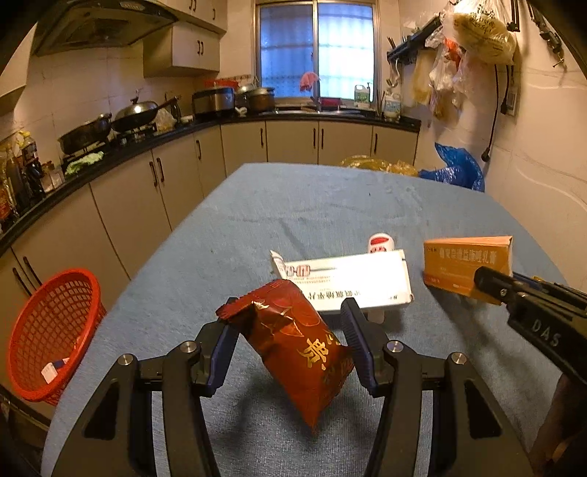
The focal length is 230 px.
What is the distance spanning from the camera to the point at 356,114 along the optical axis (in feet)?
4.745

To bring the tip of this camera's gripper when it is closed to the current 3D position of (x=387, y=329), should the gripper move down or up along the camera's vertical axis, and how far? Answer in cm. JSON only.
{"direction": "down", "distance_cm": 3.7}

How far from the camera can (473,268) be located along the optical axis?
14.6 cm

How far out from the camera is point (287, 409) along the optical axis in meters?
0.118

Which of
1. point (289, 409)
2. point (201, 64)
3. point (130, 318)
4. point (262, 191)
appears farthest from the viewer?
point (201, 64)

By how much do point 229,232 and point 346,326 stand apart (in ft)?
0.719

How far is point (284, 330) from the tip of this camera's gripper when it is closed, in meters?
0.042

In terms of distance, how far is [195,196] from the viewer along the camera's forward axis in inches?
51.69

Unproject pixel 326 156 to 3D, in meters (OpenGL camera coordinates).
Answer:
(0.241, 0.614, -1.481)

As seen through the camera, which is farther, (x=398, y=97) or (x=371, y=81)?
(x=371, y=81)

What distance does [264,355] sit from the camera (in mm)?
90

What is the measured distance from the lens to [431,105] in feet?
2.830

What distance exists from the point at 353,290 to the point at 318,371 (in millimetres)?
97

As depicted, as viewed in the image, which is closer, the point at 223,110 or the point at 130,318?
the point at 130,318

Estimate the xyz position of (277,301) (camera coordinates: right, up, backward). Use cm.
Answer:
(-0.7, -2.6, -10.1)

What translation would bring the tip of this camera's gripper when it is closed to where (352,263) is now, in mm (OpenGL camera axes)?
(52, 18, -55)

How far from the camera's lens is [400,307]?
157 millimetres

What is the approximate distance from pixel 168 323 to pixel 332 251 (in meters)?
0.189

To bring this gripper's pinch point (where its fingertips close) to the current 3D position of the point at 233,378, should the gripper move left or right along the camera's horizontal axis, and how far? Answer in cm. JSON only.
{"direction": "left", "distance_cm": 4.1}

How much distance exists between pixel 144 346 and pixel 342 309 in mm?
162

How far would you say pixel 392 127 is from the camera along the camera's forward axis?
4.189 ft

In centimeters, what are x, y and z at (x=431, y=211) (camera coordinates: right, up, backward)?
(25.2, 5.8, -34.6)

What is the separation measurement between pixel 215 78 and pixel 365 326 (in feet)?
7.856

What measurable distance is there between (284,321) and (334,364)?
0.094ft

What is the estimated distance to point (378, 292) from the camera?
16.2 centimetres

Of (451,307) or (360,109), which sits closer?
(451,307)

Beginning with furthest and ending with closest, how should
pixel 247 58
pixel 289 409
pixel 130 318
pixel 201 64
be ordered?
pixel 247 58
pixel 201 64
pixel 130 318
pixel 289 409
